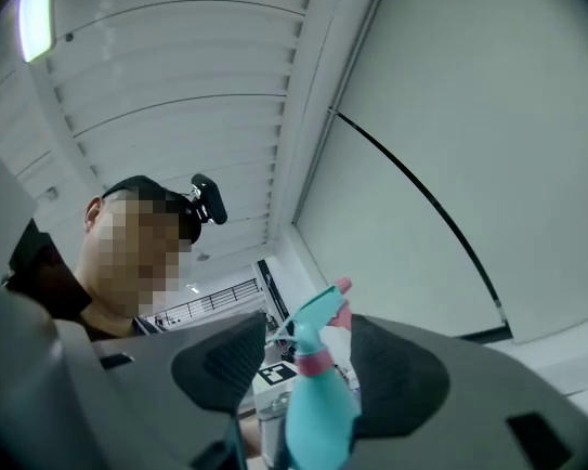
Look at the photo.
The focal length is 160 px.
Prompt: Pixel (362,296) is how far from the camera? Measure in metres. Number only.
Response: 1.66

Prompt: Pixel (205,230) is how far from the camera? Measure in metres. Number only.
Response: 2.35

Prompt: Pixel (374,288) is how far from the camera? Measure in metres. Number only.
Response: 1.47

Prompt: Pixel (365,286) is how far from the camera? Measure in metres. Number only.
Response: 1.57

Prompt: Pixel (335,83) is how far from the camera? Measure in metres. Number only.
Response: 1.05

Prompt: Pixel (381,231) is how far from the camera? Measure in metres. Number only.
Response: 1.23

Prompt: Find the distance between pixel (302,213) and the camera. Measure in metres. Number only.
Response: 2.36

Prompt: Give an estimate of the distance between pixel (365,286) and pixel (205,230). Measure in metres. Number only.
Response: 2.32

